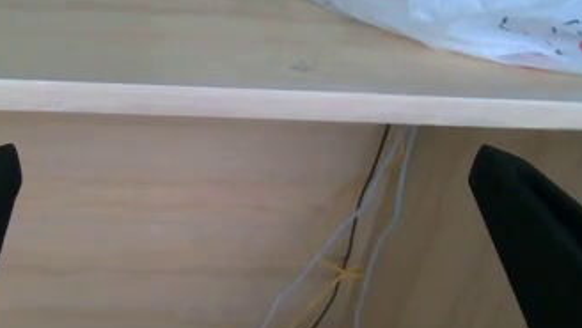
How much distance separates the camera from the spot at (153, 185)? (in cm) About 87.9 cm.
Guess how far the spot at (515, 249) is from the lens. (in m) About 0.119 m.
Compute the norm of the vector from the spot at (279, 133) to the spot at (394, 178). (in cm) About 19.5 cm.
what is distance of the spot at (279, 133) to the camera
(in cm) About 86.8 cm.
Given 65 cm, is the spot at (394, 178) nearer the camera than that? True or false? False.
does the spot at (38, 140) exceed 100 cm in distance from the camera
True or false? False.
